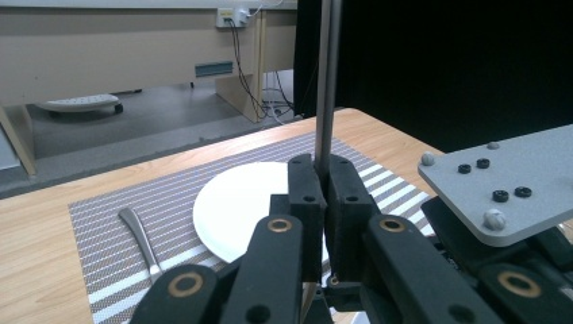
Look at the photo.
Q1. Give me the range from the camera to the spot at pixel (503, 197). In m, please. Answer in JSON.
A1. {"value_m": 0.094}

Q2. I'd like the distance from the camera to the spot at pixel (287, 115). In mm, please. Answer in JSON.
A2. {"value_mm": 1967}

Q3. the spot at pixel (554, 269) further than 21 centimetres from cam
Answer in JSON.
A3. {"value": false}

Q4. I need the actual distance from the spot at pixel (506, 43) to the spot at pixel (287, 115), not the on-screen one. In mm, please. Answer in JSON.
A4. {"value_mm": 1243}

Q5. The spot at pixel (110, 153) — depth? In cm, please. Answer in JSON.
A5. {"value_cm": 144.5}

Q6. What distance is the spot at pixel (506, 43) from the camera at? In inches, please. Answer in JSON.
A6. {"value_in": 37.8}

